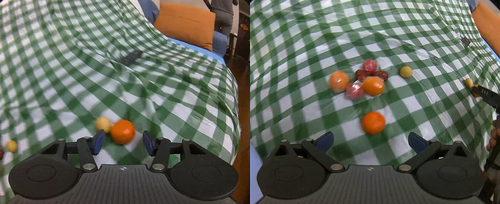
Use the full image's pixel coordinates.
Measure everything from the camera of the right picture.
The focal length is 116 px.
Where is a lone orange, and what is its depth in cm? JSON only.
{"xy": [373, 122], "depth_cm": 17.6}
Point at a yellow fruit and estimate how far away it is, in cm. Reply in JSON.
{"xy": [406, 72], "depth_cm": 23.5}
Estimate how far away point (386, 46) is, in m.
0.276
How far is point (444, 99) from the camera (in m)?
0.223
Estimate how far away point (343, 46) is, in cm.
26.8
